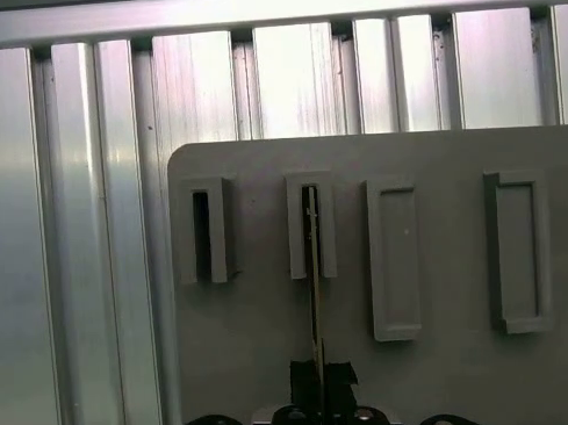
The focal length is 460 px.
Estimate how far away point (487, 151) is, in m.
0.172
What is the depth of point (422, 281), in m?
0.171
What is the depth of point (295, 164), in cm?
17.1
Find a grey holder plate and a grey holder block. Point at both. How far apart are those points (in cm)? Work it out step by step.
Grey holder plate: pixel (474, 305), depth ≈ 17.2 cm
Grey holder block: pixel (516, 197), depth ≈ 16.4 cm
Difference in the image plane ≈ 4.2 cm
Depth difference = 17.2 - 16.4 = 0.8 cm
Total distance = √(difference in the image plane² + depth difference²) = √(4.2² + 0.8²) = 4.3 cm
